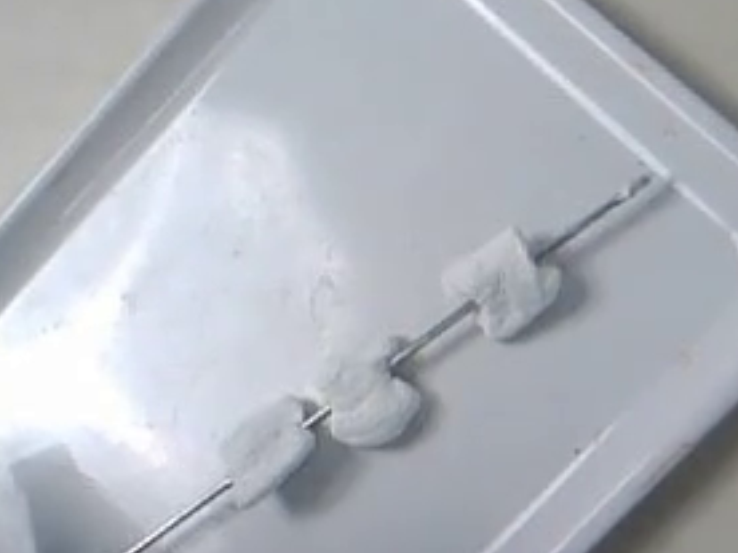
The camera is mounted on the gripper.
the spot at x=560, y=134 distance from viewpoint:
0.333 m.
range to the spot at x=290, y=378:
0.353 m.
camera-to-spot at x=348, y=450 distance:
0.341 m.
